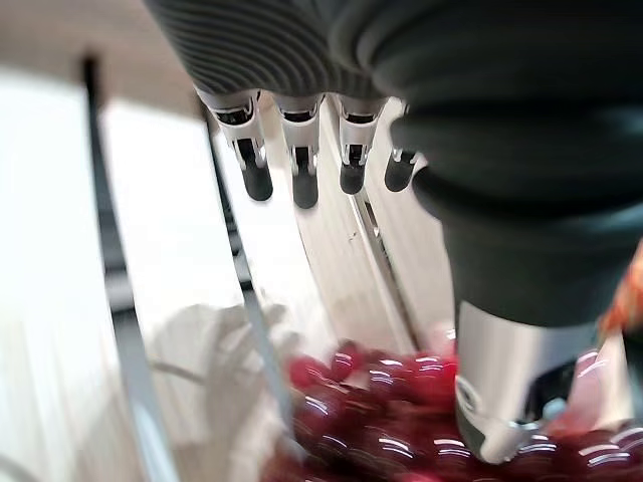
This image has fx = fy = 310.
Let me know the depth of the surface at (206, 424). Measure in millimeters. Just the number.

158

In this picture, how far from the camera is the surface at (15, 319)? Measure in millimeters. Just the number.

119

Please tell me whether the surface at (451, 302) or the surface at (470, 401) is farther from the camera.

surface at (451, 302)

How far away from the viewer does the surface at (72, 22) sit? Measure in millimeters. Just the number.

160

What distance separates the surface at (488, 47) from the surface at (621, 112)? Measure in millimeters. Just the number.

18

